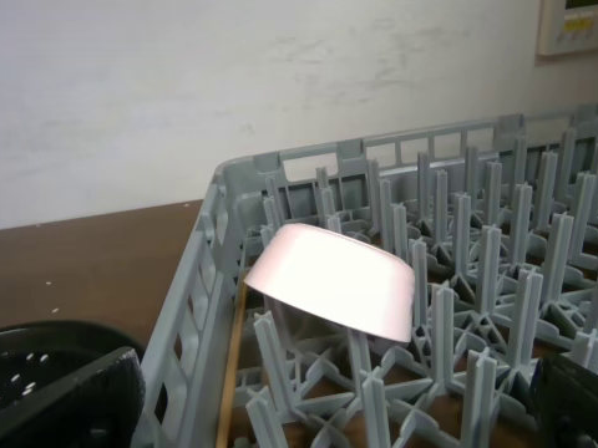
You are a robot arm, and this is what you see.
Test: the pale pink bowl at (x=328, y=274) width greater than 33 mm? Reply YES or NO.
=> YES.
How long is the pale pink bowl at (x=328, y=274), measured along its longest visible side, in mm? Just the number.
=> 100
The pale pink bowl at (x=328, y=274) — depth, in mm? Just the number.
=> 236
